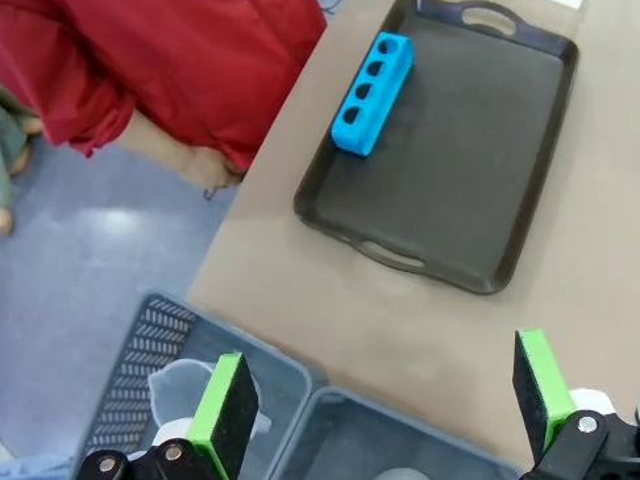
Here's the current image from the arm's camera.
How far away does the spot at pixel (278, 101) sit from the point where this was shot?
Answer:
About 74.7 centimeters
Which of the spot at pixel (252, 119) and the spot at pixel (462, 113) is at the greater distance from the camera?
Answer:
The spot at pixel (252, 119)
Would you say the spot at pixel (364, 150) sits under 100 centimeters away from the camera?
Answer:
Yes
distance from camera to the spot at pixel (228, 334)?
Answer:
About 61.3 centimeters
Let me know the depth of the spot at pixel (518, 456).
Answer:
About 49.2 centimeters
